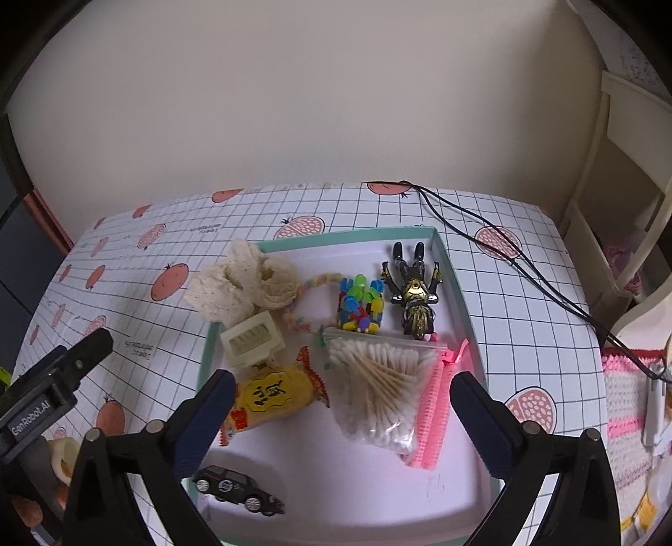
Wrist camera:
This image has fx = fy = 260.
Tell which is farther away: the surface at 408,454 or the surface at 494,217.
the surface at 494,217
Is the surface at 420,217 or the surface at 442,408 the nearer one?
the surface at 442,408
At what distance from the camera does the surface at 250,128 appear?
approximately 37.7 cm
